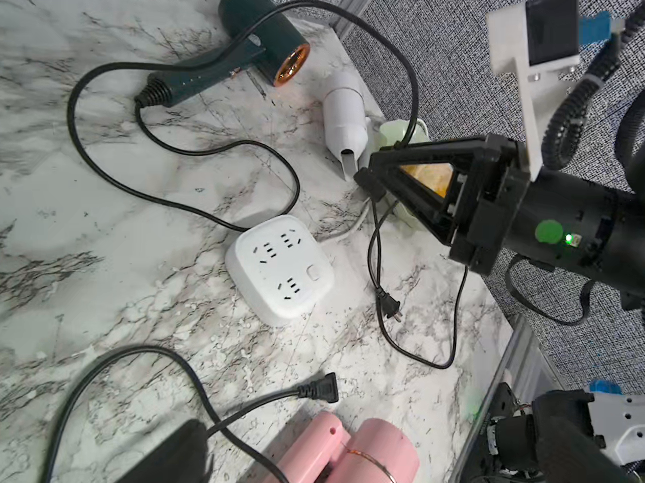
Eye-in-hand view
| which nearer the spot at pixel (162, 89) or the spot at pixel (343, 270) | the spot at pixel (162, 89) |
| camera depth of the spot at pixel (228, 450) | 29.1 centimeters |
| sensor-to-spot at pixel (381, 164) distance | 23.6 centimeters |
| the spot at pixel (141, 100) depth estimate | 36.5 centimeters |
| the spot at pixel (610, 447) range from camera | 32.1 centimeters |
